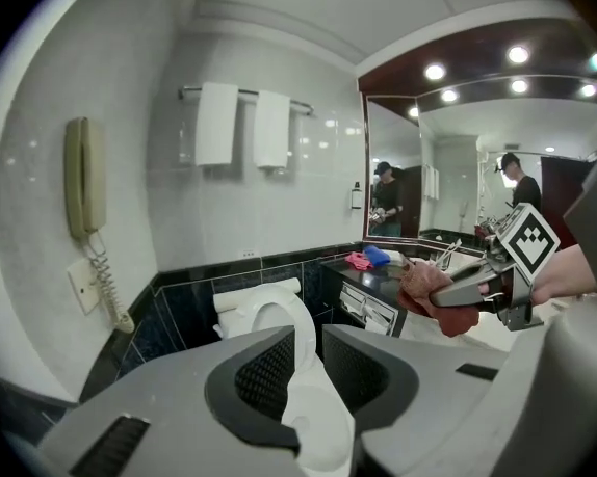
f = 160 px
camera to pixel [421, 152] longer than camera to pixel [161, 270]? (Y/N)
Y

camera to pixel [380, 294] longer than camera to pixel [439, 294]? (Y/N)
Y

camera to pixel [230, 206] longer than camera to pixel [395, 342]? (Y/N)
Y

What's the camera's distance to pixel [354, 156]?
89.3 cm

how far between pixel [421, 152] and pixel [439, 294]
113.2 cm

